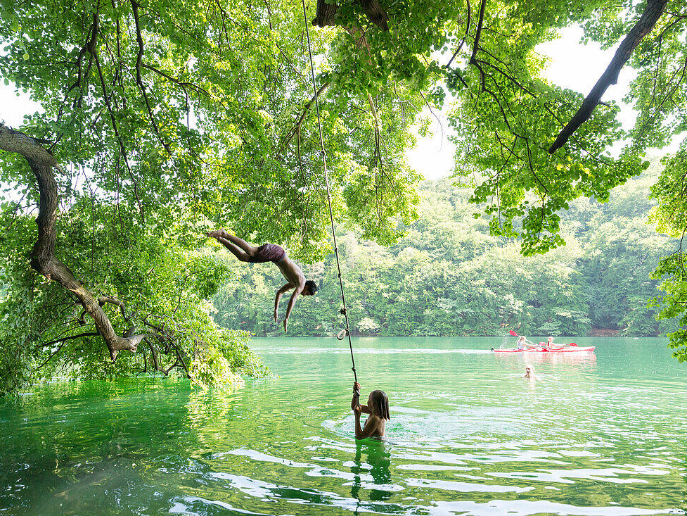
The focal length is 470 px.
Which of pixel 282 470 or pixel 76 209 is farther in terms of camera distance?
pixel 76 209

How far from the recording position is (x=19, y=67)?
24.5ft

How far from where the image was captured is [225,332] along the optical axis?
46.2ft

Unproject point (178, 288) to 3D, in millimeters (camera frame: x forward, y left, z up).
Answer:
(12712, 4489, -825)

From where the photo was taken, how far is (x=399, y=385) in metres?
16.4

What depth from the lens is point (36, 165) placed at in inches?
252

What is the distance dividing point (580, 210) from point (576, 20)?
74.6 m

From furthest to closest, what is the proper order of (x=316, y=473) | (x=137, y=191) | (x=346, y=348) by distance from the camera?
(x=346, y=348) > (x=137, y=191) > (x=316, y=473)

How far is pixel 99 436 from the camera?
8.83 meters

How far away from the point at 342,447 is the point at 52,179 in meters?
6.35

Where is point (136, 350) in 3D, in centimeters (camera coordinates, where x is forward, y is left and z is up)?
(1268, 566, -253)

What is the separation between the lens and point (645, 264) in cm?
5437

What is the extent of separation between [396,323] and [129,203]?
53.0 m

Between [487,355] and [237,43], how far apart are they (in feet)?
78.8

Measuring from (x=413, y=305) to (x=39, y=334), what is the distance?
54399 millimetres

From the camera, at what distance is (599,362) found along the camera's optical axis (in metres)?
24.3

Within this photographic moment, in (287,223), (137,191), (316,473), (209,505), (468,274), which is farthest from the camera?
(468,274)

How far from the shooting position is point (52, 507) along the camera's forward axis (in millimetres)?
5313

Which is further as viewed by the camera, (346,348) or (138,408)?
(346,348)

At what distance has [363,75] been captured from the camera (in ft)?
19.0

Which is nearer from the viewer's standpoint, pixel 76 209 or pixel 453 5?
pixel 453 5

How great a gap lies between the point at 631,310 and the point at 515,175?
2224 inches

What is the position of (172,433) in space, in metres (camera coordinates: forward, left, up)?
(9.08, 3.33, -3.42)
